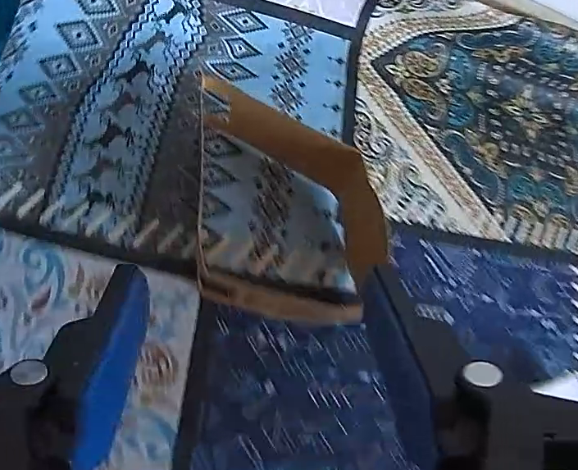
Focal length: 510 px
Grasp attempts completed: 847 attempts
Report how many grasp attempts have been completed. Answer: 847 grasp attempts have been completed.
Depth estimate for the surface at (443, 296), please. Answer: 0.24 m
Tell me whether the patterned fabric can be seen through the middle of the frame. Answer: Yes, the patterned fabric is visible through the middle of the frame.
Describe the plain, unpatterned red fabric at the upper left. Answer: It's patterned and light blue, not plain red.
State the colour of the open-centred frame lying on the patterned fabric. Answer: The frame is brown.
